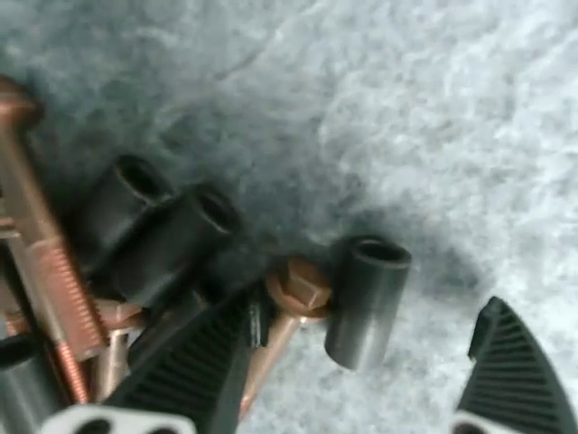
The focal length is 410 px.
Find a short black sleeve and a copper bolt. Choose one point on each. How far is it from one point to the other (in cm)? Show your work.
Short black sleeve: at (366, 303), depth ≈ 10.5 cm
Copper bolt: at (302, 287), depth ≈ 10.8 cm
Gap in the image plane ≈ 1.7 cm
Depth gap = 10.8 - 10.5 = 0.3 cm
Straight-line distance = sqrt(gap in the image plane^2 + depth gap^2) = sqrt(1.7^2 + 0.3^2) = 1.7 cm
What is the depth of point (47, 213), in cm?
9.9
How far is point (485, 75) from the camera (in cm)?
9.7
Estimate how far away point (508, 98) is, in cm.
9.8
